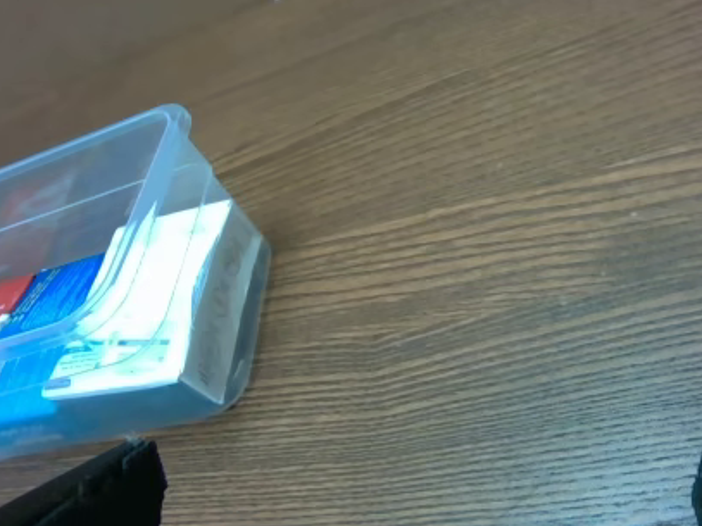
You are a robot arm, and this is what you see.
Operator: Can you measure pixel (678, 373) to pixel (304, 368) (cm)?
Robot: about 16.9 centimetres
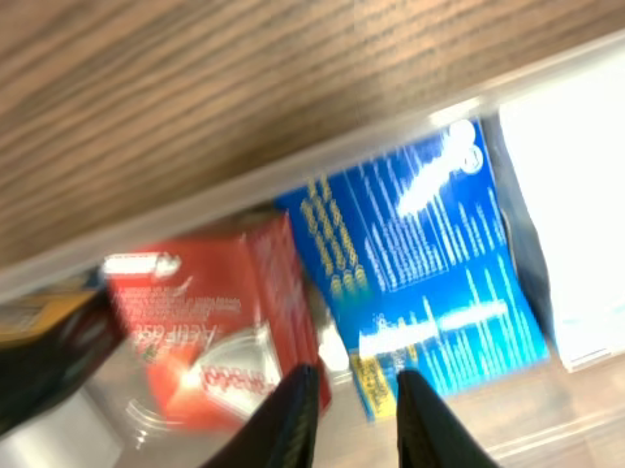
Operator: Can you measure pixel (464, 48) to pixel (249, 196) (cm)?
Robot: about 11.1 centimetres
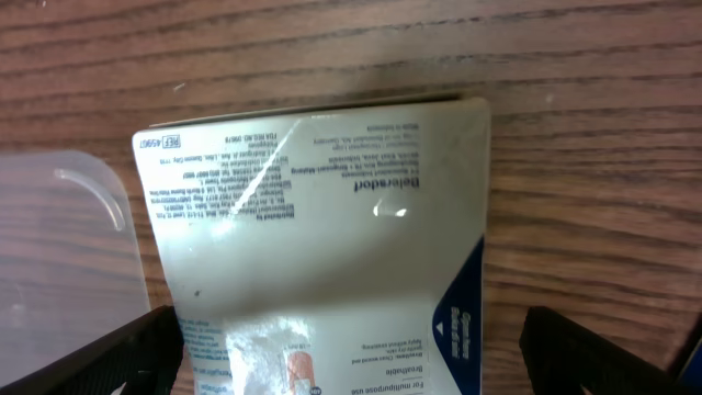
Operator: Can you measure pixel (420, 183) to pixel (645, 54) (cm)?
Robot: about 7.8 centimetres
